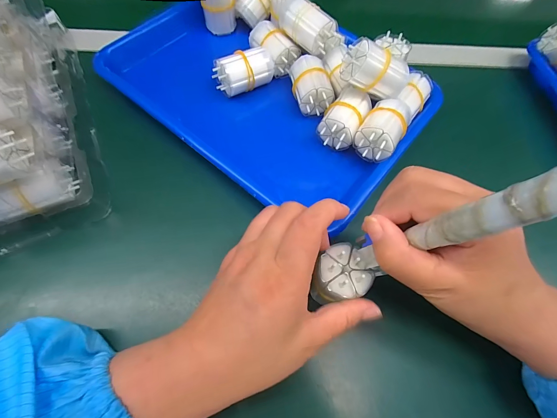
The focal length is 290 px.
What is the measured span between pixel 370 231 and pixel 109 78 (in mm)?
309

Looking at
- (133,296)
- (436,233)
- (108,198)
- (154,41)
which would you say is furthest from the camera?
(154,41)

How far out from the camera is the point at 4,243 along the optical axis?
0.822 ft

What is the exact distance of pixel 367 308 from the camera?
194 mm

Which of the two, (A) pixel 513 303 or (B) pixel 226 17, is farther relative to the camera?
(B) pixel 226 17

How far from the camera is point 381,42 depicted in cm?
29.9

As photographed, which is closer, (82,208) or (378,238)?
(378,238)

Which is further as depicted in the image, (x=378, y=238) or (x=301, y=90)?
(x=301, y=90)

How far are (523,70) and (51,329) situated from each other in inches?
22.94

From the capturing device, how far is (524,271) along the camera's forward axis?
0.15m

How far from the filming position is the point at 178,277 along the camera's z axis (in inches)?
9.85

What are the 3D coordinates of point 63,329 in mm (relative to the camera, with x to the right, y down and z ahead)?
(-142, 79, 189)

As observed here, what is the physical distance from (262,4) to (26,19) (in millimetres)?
262

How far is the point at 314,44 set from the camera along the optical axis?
0.31 metres

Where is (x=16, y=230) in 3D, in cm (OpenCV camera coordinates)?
(-23.4, 1.9, 25.6)

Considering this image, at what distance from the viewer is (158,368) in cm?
16.7

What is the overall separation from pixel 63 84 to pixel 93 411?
311 mm

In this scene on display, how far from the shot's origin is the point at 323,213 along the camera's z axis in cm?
18.0

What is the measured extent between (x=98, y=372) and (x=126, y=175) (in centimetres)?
18.2

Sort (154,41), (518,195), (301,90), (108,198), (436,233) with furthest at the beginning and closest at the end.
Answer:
(154,41) → (301,90) → (108,198) → (436,233) → (518,195)

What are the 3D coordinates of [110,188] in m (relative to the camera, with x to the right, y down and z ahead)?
(-0.163, -0.020, 0.279)

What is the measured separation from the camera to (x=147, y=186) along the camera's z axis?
0.29m

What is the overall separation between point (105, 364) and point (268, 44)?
0.33 meters
